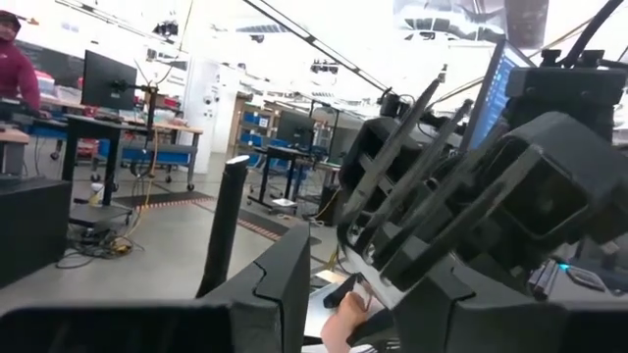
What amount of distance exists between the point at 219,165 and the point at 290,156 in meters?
1.832

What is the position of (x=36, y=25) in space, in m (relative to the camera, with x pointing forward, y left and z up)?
(3.954, 3.517, 1.943)

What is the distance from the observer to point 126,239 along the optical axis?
2662 mm

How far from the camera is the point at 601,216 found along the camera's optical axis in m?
0.136

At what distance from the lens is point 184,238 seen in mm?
2991

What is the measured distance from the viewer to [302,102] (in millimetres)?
5735

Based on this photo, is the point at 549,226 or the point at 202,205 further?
the point at 202,205

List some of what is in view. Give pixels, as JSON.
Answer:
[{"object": "person", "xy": [15, 59]}]

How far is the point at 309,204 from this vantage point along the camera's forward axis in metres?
4.862

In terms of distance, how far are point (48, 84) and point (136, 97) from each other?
7.212 ft

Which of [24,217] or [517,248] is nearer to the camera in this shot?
[517,248]

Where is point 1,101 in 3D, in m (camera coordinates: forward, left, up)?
(2.209, 2.211, 0.548)

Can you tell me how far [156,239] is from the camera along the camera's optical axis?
282.7 centimetres

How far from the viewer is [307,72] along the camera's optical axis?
5705 mm

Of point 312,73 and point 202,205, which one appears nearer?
point 202,205

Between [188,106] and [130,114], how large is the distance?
2397mm

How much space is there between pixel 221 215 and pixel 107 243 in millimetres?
1378

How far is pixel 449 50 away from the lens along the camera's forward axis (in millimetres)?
4731
